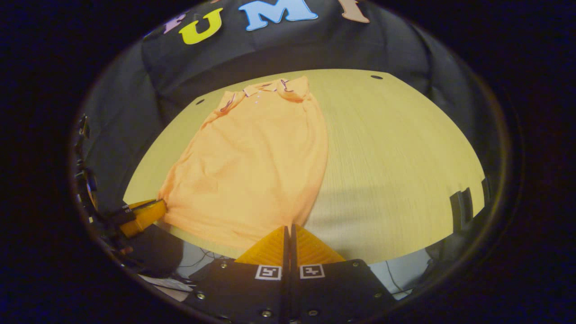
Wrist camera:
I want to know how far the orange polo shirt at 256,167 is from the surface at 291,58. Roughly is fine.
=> 674 millimetres
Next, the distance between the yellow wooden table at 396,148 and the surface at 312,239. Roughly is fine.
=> 204 millimetres
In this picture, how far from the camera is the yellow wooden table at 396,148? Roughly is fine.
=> 189 millimetres
